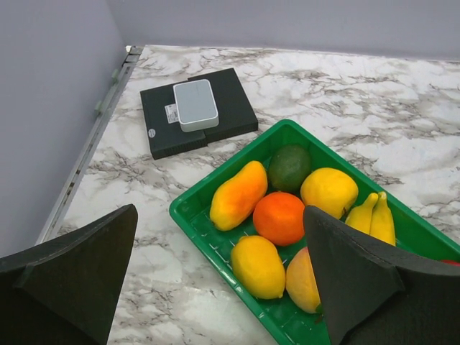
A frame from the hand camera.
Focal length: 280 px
Do you know how wide the lemon @ column 257, row 267 is (millimetres)? Just the number. -> 64
Quick check: the dark green fruit wider than 40 millimeters? Yes or no? -> Yes
What's the distance from my viewpoint to the dark green fruit (millimetres)? Just the number. -> 416
I want to know how far the lemon @ column 257, row 267 is from the camera. (in millimetres) Just the number. -> 343
